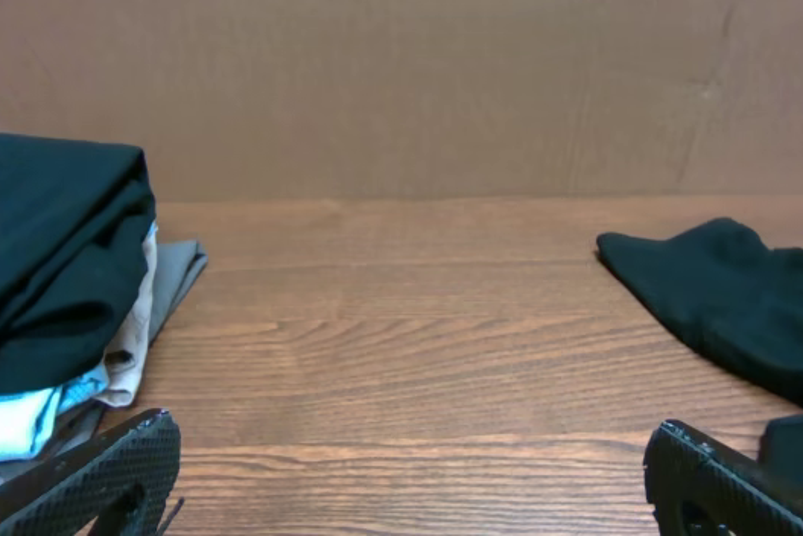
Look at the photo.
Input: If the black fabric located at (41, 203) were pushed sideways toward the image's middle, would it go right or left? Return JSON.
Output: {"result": "right"}
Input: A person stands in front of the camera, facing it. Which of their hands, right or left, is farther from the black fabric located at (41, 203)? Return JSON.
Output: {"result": "left"}
